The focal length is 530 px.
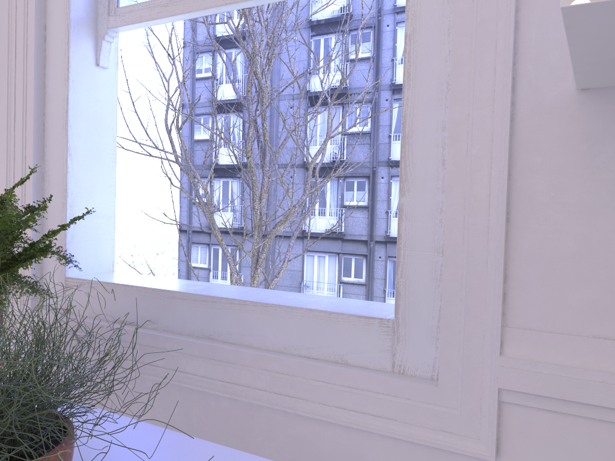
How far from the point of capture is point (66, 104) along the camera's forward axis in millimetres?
1563

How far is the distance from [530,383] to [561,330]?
104mm

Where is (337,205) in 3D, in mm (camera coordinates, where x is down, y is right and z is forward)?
(-225, 268, 4807)

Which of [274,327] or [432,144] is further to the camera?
[274,327]

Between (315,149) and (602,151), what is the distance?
13.5 feet

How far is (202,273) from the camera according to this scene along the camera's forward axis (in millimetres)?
5577

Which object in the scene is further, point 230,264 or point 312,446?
point 230,264

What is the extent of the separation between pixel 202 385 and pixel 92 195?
0.74 m

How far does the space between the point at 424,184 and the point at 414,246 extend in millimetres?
124

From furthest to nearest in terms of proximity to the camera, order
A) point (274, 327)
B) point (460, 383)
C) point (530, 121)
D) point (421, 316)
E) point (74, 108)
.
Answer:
1. point (74, 108)
2. point (274, 327)
3. point (421, 316)
4. point (460, 383)
5. point (530, 121)

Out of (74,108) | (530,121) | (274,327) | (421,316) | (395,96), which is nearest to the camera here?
(530,121)

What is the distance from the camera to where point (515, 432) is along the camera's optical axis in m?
0.94

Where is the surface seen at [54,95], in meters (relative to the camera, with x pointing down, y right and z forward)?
(-0.40, -0.76, 1.59)

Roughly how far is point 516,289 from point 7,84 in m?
1.54

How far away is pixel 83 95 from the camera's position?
1.60 metres

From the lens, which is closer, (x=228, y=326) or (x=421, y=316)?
(x=421, y=316)

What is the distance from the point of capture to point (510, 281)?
0.94 meters

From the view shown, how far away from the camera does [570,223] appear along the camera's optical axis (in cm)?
89

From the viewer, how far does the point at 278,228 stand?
10.5 feet

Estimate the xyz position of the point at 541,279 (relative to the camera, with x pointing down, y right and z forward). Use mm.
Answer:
(84, 402, 914)

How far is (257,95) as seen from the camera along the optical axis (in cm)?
321

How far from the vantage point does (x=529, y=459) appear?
927 millimetres

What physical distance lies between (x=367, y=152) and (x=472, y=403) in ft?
12.6
